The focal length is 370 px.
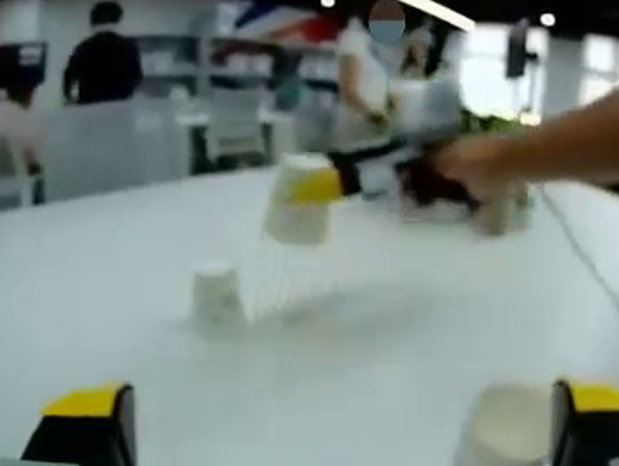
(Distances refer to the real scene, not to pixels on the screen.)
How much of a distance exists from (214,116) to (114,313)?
8.584 ft

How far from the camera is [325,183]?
34.8cm

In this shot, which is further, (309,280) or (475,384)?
(309,280)

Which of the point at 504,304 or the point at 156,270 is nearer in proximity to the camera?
the point at 504,304

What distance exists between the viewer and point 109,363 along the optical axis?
0.36m

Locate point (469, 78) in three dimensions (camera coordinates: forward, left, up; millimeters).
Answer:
(5434, -2699, 2634)

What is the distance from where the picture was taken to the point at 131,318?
43.9 centimetres

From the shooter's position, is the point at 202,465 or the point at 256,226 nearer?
the point at 202,465

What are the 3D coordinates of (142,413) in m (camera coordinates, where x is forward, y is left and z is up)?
(0.300, 0.165, -0.174)

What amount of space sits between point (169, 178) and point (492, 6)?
6.12m

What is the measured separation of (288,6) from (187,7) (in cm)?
173.7

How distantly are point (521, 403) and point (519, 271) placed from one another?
48.5 centimetres

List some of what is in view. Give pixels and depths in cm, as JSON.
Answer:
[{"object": "upside-down cup", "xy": [218, 294], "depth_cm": 40.9}]

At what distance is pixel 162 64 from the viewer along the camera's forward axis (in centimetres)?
442.5

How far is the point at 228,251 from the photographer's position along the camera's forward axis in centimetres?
64.3

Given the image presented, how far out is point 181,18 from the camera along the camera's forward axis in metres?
4.38

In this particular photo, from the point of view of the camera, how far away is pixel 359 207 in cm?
90.6

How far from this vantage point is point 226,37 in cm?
484.1
